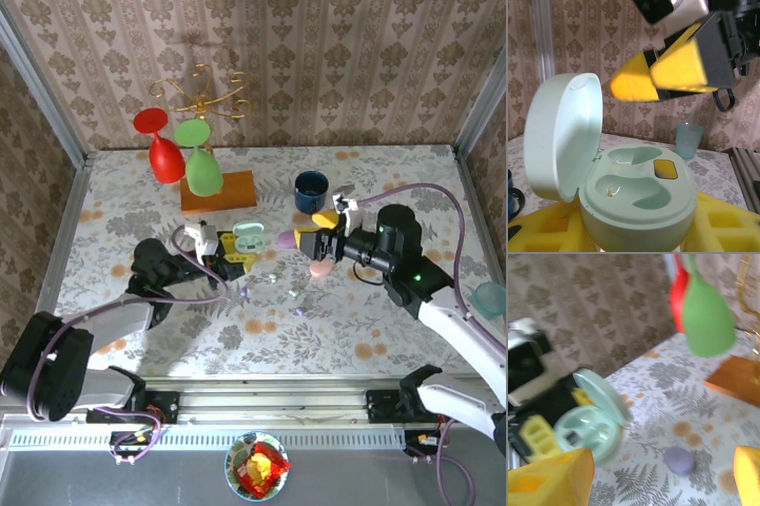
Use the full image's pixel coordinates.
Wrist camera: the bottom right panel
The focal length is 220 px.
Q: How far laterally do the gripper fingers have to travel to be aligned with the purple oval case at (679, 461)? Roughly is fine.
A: 3 centimetres to the right
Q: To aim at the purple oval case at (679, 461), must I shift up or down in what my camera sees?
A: down
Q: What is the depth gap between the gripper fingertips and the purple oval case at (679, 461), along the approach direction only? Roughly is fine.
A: roughly 22 centimetres
